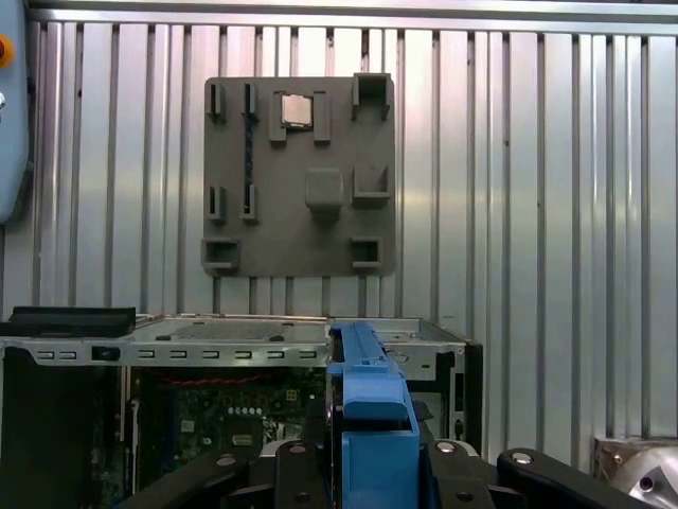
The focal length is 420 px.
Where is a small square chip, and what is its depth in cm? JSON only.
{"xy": [295, 109], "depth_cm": 44.8}
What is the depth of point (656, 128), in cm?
47.2
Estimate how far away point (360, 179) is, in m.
0.454
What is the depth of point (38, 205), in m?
0.462
